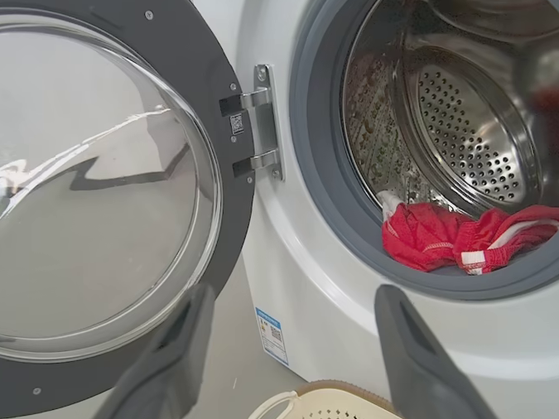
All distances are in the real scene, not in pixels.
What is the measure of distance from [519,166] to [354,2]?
42.8 centimetres

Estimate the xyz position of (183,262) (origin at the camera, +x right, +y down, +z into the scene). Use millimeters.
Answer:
(-115, 62, 476)

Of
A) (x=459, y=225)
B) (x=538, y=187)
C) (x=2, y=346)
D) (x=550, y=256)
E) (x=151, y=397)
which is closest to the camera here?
(x=151, y=397)

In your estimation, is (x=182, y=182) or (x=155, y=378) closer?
(x=155, y=378)

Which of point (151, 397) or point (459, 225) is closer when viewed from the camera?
point (151, 397)

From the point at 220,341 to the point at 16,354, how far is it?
0.458m

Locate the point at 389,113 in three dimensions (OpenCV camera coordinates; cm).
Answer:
(18.4, -16.3, 68.9)

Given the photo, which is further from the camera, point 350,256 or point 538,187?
point 538,187

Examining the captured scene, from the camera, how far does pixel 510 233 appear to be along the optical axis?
408mm

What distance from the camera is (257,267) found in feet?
2.094

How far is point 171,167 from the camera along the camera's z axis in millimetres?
442

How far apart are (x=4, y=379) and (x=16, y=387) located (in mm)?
14

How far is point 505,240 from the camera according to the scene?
404 millimetres

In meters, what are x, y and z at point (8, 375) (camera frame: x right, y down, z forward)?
(-0.265, 0.162, 0.380)

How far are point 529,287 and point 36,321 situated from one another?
459 mm

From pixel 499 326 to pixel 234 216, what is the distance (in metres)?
0.312

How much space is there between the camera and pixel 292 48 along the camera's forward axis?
431 mm

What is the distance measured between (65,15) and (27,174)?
0.475 feet

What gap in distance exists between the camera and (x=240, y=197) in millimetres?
505

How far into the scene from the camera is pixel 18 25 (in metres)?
0.341

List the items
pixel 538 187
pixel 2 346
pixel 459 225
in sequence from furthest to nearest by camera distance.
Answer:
1. pixel 538 187
2. pixel 459 225
3. pixel 2 346

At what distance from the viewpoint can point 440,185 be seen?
2.367 feet

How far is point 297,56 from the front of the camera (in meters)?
0.426
